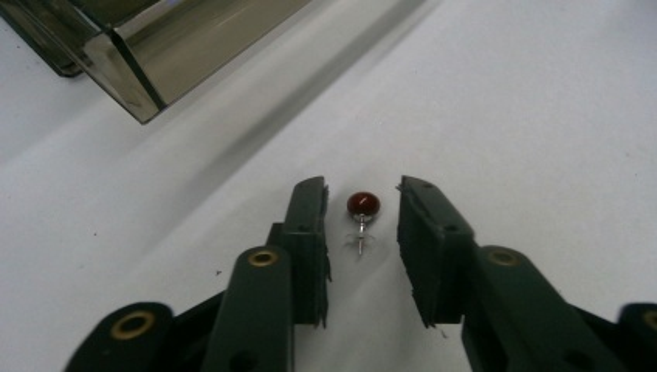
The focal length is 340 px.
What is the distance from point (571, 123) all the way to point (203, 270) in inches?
6.22

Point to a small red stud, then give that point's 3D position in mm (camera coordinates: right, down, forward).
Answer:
(361, 205), at (11, 6, 113)

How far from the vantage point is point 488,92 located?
14.7cm

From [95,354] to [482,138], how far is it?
0.454 ft

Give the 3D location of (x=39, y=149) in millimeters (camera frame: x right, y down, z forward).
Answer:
(-109, -14, 126)

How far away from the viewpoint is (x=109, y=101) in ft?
0.447

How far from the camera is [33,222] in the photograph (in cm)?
11.5

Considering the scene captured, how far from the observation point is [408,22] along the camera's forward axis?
162 millimetres

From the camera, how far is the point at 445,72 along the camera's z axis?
15.1cm

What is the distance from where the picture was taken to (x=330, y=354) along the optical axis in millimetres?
103

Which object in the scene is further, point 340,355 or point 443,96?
point 443,96

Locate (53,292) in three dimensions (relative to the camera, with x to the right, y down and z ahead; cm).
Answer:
(-8.8, 3.4, 10.7)

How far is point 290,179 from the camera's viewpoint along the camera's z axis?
4.97 inches

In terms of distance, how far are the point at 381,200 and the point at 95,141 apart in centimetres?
11.2

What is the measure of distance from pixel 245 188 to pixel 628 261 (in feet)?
0.459

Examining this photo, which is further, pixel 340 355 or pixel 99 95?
pixel 99 95

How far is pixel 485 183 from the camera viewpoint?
0.423 feet

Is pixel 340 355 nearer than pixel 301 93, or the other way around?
pixel 340 355
